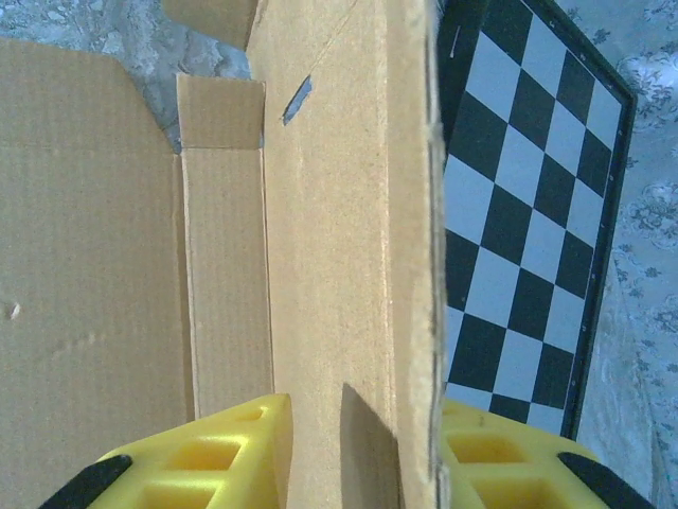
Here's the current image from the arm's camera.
[INFO] depth to the spot at pixel [203, 66]: 197 mm
[INFO] the spot at pixel [203, 66] to the spot at pixel [289, 348] straight line: 140 mm
[INFO] the spot at pixel [206, 192] distance to camera: 184 mm
[INFO] the spot at pixel [216, 459] camera depth: 73 mm
